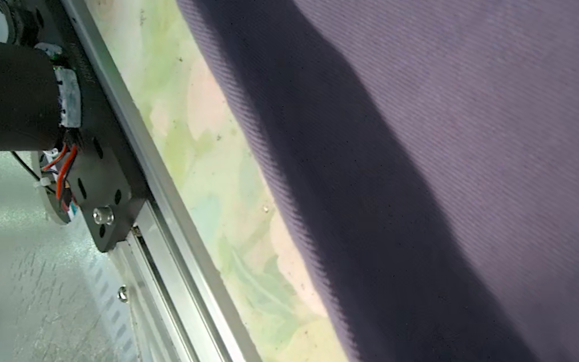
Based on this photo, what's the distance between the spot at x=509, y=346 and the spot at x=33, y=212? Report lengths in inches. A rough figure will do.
17 inches or so.

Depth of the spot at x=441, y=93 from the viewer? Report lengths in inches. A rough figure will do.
That's 4 inches.

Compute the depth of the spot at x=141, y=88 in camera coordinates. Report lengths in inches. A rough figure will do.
About 10 inches from the camera.

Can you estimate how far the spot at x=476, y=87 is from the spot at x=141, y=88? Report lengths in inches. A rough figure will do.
Roughly 8 inches in a straight line.

